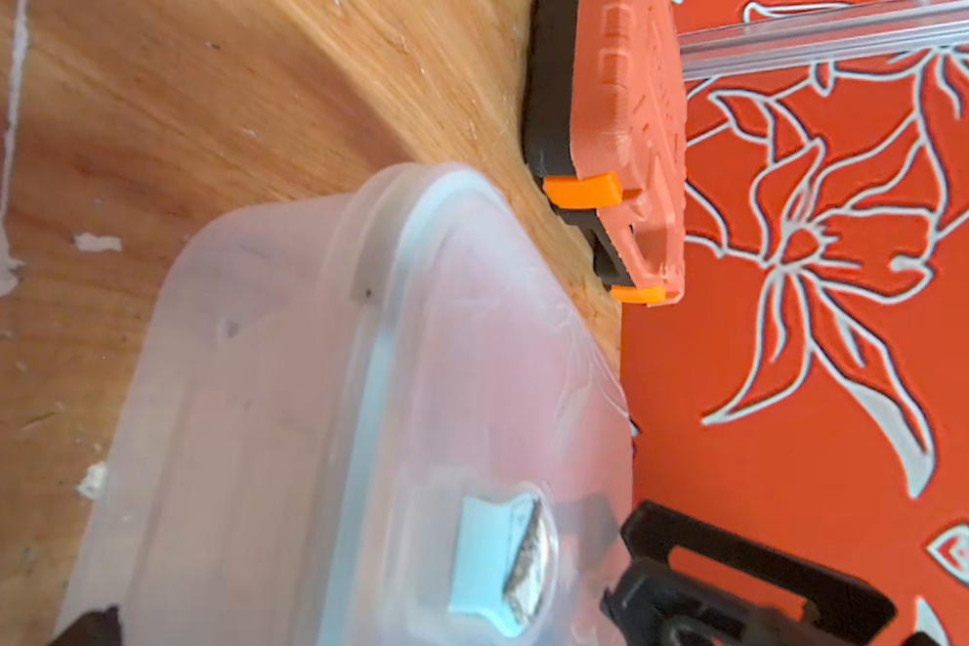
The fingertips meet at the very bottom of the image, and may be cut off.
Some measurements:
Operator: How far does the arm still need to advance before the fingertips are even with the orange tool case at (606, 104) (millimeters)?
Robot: 270mm
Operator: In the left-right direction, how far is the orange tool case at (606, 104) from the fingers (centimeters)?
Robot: 9cm to the right
